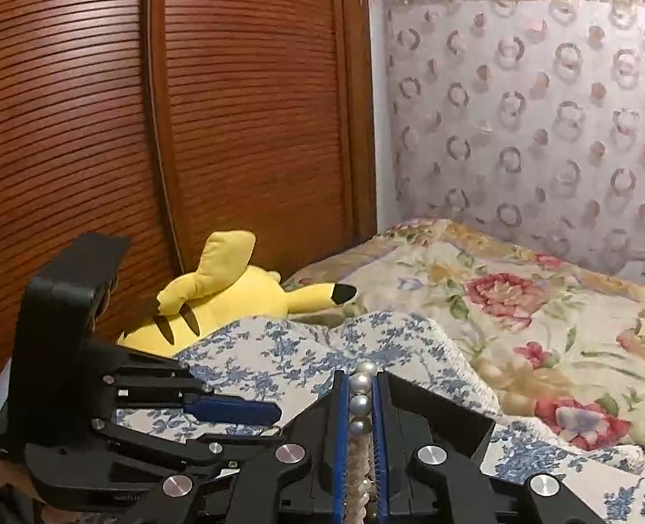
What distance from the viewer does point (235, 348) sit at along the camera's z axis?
1.459 feet

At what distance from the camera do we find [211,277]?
0.70 metres

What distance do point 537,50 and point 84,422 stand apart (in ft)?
6.99

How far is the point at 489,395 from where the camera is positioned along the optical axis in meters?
0.62

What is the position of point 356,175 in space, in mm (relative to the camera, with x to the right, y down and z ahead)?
(135, -353, 1443)

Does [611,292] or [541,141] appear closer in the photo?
[611,292]

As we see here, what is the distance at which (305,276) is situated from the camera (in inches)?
44.13

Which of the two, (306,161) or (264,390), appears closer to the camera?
(264,390)

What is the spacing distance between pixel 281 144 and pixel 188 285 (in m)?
0.61

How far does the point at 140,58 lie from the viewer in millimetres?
729

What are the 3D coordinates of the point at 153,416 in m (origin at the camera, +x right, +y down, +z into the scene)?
(-0.191, 0.164, 0.343)

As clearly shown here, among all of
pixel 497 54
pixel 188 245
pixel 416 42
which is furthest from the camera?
pixel 416 42

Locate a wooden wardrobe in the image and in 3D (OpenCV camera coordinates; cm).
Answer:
(126, 132), at (-49.2, -32.9, 76.9)

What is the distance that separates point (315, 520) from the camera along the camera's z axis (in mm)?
62

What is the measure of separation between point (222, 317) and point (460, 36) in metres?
1.95

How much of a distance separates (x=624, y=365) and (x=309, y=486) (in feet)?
3.10

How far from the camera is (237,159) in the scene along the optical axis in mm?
993

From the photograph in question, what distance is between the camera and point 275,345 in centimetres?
44.4
